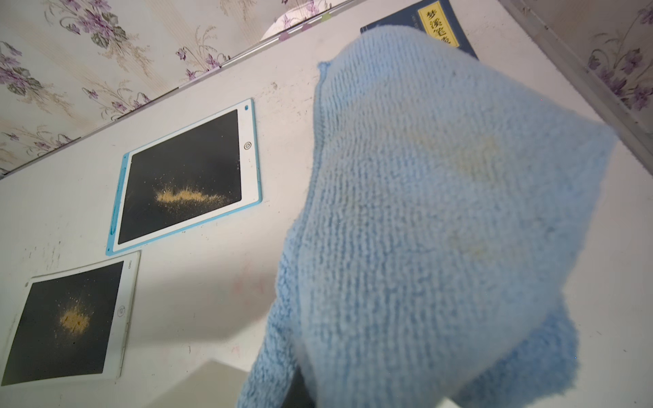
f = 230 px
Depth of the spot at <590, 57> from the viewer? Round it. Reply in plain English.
From the lens, the spot at <590, 57> is about 0.30m away.
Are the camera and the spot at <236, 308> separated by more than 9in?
Yes
